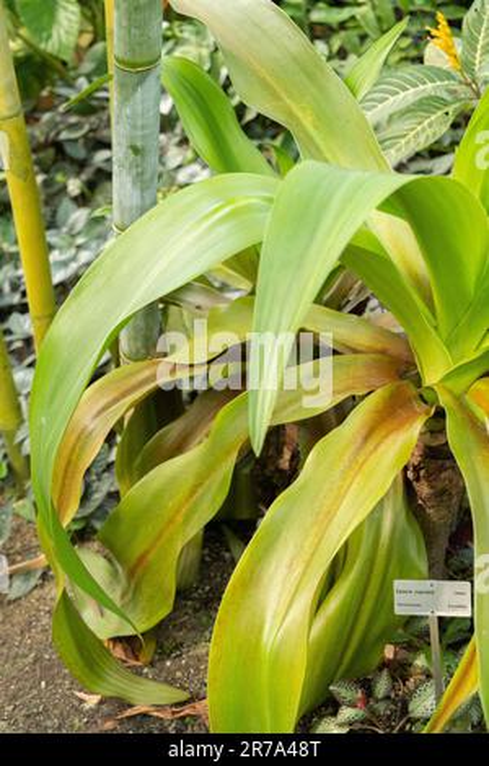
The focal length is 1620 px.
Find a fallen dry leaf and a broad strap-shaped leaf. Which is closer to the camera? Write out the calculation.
Fallen dry leaf: pixel (162, 713), depth ≈ 243.9 cm
Broad strap-shaped leaf: pixel (126, 292), depth ≈ 203.7 cm
Compare the depths: 203.7 < 243.9
Closer: broad strap-shaped leaf
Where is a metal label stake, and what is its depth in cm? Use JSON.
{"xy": [434, 608], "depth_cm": 215.7}
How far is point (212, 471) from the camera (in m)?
2.37
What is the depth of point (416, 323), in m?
2.20
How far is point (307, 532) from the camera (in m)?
2.17
